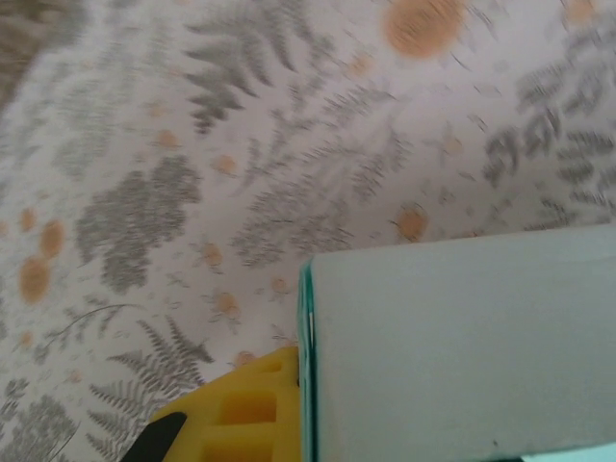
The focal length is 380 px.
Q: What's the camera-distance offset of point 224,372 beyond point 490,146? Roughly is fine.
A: Just about 50 millimetres.
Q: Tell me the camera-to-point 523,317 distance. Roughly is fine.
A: Looks like 59 millimetres.
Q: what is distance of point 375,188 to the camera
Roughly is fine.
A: Depth: 222 millimetres.
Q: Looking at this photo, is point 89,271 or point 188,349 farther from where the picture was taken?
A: My answer is point 89,271.
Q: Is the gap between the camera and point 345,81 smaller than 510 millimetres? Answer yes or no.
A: yes
